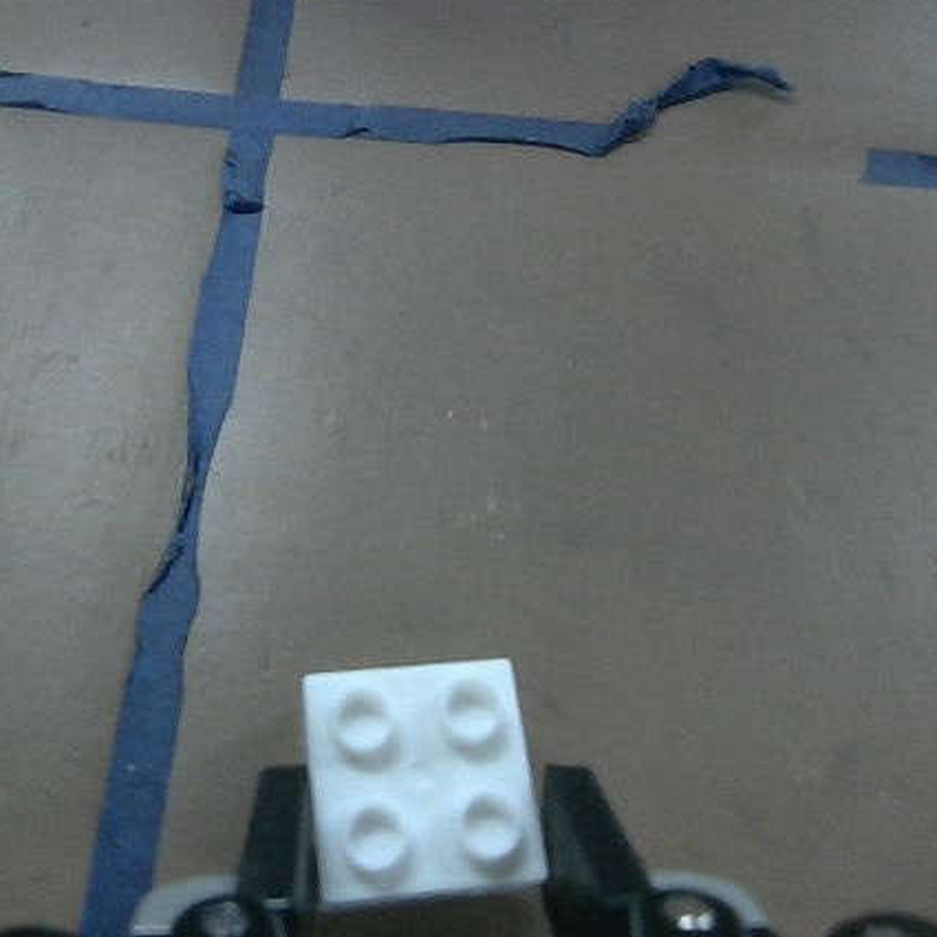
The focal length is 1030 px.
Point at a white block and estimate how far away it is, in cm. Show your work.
Pixel: (417, 748)
Opposite edges: (413, 666), (434, 893)
Size in the image = √((434 - 413)² + (893 - 666)²) = 228 px
True size ≈ 3.1 cm
Depth = focal length · true size / size in the image = 1030 · 3.1 / 228 = 14.0 cm
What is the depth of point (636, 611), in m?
0.180
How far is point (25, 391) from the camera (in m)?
0.196
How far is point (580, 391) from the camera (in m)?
0.199
